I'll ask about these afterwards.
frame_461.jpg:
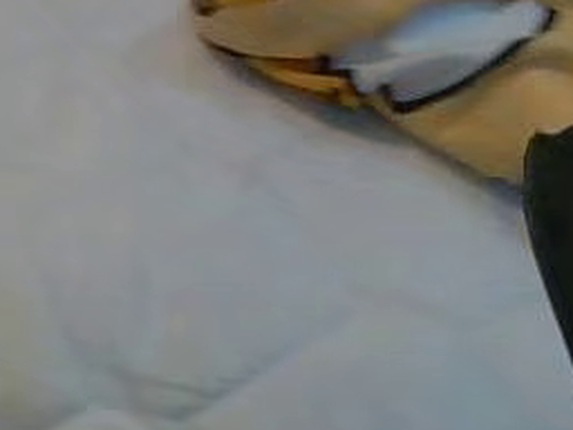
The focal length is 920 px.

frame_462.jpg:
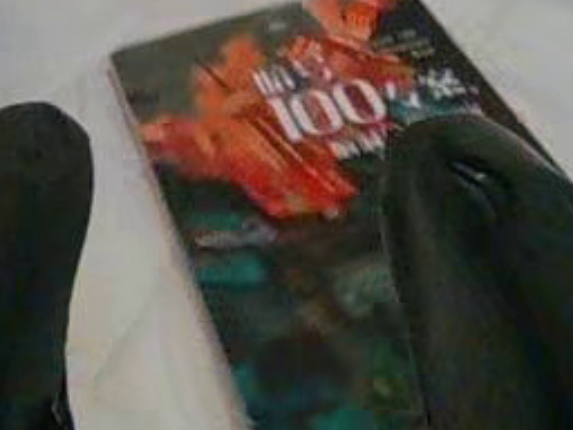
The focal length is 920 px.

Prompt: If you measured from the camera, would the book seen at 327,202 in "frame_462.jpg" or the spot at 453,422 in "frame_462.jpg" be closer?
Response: The spot at 453,422 in "frame_462.jpg"

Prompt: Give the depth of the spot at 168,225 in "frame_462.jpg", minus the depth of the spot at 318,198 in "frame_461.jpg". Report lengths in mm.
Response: -71 mm

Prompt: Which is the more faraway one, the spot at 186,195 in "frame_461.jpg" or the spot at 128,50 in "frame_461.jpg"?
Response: The spot at 128,50 in "frame_461.jpg"

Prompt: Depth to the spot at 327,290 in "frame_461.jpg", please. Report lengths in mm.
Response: 371 mm

